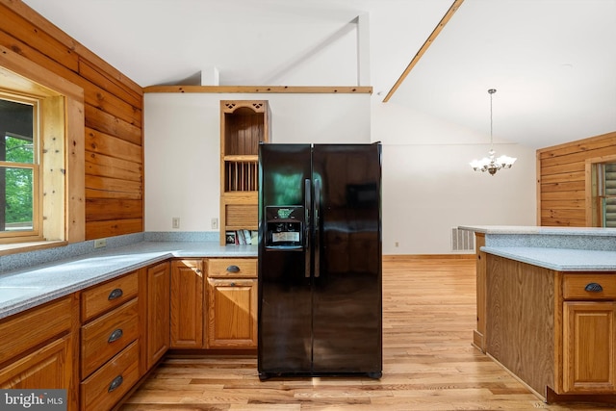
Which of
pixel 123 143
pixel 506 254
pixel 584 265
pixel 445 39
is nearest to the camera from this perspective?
pixel 584 265

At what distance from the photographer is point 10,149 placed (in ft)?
6.09

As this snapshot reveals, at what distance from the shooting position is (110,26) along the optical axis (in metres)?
2.10

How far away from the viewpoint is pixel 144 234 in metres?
2.86

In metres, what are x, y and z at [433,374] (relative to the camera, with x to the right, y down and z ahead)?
(0.95, 1.28, 2.12)

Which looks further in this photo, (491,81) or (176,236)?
(491,81)

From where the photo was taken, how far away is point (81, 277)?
1.44 meters

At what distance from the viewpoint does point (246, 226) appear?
8.58 ft

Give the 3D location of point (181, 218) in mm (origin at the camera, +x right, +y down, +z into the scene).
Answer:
(-1289, 137, 2867)

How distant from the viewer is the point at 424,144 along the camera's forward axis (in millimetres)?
6453

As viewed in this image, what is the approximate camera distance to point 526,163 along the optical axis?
6.50m

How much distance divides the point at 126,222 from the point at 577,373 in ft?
11.7

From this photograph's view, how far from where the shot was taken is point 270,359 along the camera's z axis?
2.04 metres

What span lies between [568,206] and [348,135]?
572 centimetres

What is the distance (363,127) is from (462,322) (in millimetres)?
2350

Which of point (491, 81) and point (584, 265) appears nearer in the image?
point (584, 265)

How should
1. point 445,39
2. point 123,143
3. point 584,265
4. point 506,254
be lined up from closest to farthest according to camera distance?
point 584,265 → point 506,254 → point 123,143 → point 445,39

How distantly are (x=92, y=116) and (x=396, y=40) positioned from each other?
10.9ft

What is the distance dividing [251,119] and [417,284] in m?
3.55

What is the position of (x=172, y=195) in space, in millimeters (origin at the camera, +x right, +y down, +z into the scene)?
(-1387, -99, 2889)

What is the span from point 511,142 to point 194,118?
6854 mm

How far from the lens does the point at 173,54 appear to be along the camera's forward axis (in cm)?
257

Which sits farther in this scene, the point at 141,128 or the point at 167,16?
the point at 141,128
